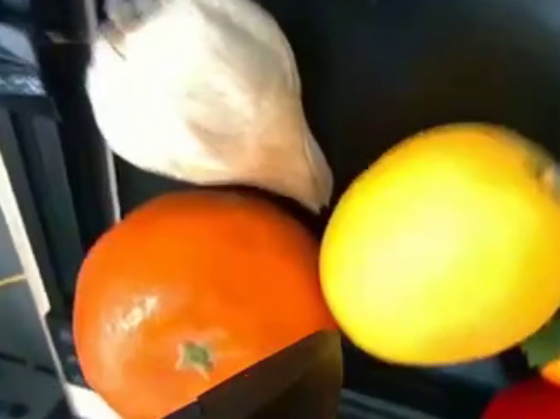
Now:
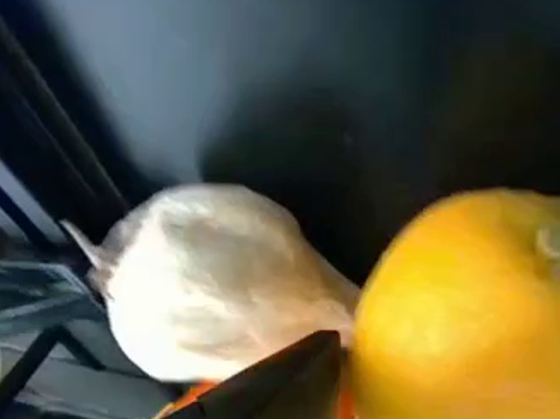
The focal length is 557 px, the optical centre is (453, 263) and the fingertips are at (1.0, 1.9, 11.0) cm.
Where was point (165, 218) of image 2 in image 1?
out of view
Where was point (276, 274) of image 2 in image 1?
[280, 91]
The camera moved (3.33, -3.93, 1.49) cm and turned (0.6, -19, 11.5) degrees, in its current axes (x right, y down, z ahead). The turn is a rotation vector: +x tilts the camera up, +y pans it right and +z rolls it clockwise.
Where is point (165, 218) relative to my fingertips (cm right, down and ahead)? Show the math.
Match in image 1: out of view, so can't triangulate
Estimated depth ≈ 10.7 cm
Right of the camera = (x - centre x) × depth / focal length = (165 - 453) × 10.7 / 557 = -5.5 cm
Down from the camera = (y - centre y) × depth / focal length = (218 - 263) × 10.7 / 557 = -0.9 cm
Offset = (right, down, depth) - fingertips = (-5.5, -0.9, 10.7) - (1.0, 1.9, 11.0) = (-6.5, -2.8, -0.3) cm
Between the fingers? no
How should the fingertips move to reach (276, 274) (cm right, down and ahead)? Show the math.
Match in image 1: (280, 91)
Lens distortion: small
With the camera's turn undone = (280, 91) rotated by (-0.6, 19, -11.5) degrees = (441, 124)
Disparity in x = 441 - 276 = 165 px
Pixels from centre = 441 - 453 = -12 px
Depth = (focal length × move right - pixels from centre × move ahead) / disparity = (557 × 3.33 - (-12) × 1.49) / 165 = (1854.81 - (-17.88)) / 165 = 1872.69 / 165 = 11.3 cm
Right of the camera = (x - centre x) × depth / focal length = (276 - 453) × 11.3 / 557 = -3.6 cm
Down from the camera = (y - centre y) × depth / focal length = (274 - 263) × 11.3 / 557 = 0.2 cm
Offset = (right, down, depth) - fingertips = (-3.6, 0.2, 11.3) - (1.0, 1.9, 11.0) = (-4.6, -1.7, 0.3) cm
Between the fingers? maybe
